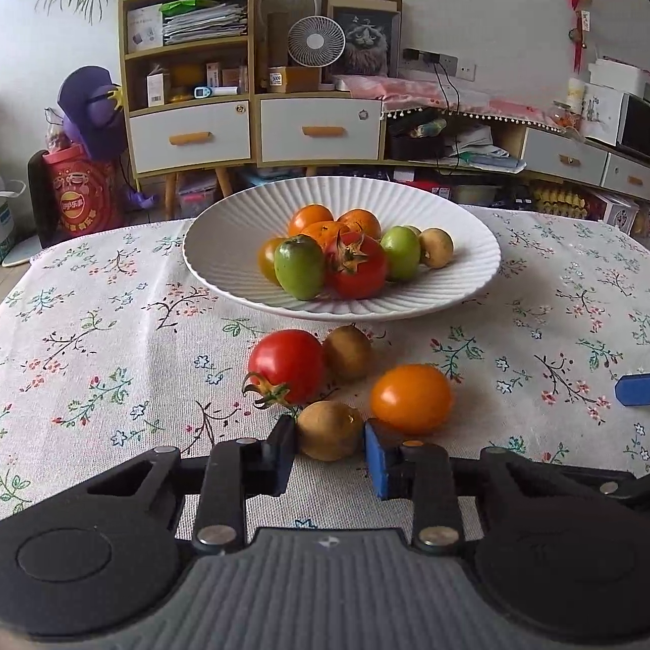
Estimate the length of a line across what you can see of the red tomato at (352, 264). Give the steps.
Actual size ≈ 3.3 cm
Opposite edges: (327, 266), (386, 263)
Apparent size = √((386 - 327)² + (266 - 263)²) = 59 px
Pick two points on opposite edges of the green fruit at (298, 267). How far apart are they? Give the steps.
Actual size ≈ 2.6 cm
Opposite edges: (274, 267), (324, 267)
Apparent size = 324 - 274 = 50 px
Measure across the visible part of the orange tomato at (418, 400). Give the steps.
Actual size ≈ 3.5 cm
Opposite edges: (380, 377), (447, 417)
Apparent size = √((447 - 380)² + (417 - 377)²) = 78 px
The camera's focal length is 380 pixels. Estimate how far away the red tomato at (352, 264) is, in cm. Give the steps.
Depth = focal length × actual size / apparent size = 380 × 3.3 / 59 = 21.3 cm
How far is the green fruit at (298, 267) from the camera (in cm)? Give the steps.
Depth = focal length × actual size / apparent size = 380 × 2.6 / 50 = 19.8 cm
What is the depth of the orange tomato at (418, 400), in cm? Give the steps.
Depth = focal length × actual size / apparent size = 380 × 3.5 / 78 = 17.1 cm
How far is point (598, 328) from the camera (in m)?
0.238
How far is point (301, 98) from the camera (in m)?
0.915
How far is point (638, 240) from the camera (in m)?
1.338
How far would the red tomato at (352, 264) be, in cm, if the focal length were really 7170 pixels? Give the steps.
Depth = focal length × actual size / apparent size = 7170 × 3.3 / 59 = 401.0 cm
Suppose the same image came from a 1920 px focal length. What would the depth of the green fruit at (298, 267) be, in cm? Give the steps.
Depth = focal length × actual size / apparent size = 1920 × 2.6 / 50 = 99.8 cm
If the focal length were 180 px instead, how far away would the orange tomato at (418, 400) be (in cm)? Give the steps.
Depth = focal length × actual size / apparent size = 180 × 3.5 / 78 = 8.1 cm
